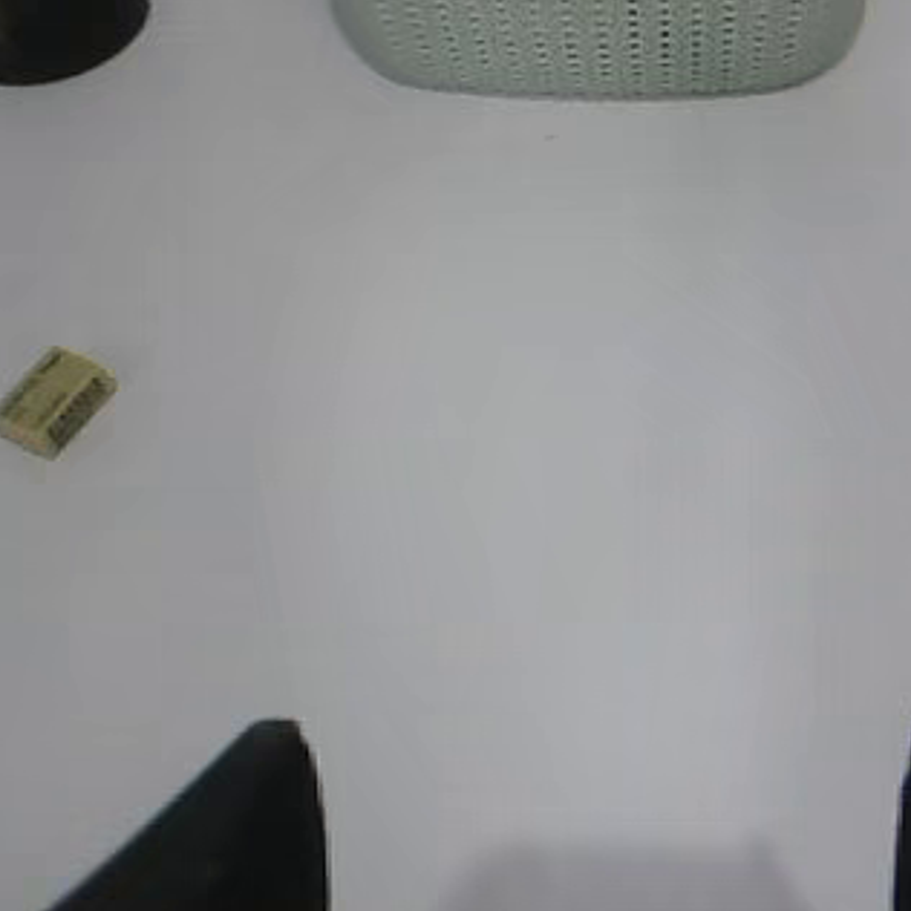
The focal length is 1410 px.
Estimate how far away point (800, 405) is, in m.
0.41
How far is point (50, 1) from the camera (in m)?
0.51
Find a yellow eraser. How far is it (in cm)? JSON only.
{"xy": [67, 387], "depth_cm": 42.2}
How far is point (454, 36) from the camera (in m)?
0.48
